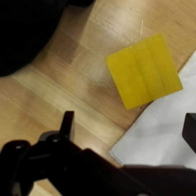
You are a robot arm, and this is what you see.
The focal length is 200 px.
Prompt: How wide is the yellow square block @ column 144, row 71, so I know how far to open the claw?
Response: 5.0 centimeters

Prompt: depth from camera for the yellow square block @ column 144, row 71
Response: 16.5 centimeters

